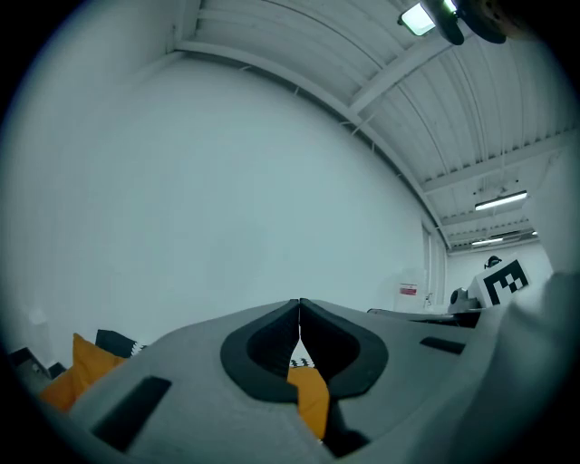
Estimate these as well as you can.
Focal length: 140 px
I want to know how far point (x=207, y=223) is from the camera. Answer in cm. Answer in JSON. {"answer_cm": 54.8}
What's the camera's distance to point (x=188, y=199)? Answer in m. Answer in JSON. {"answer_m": 0.521}
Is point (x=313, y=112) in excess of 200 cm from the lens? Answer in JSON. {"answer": false}
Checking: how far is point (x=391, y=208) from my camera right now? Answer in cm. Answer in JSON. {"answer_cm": 135.9}
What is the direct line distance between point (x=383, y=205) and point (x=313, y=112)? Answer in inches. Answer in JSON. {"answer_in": 46.3}
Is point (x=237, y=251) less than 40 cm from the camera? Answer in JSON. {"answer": false}
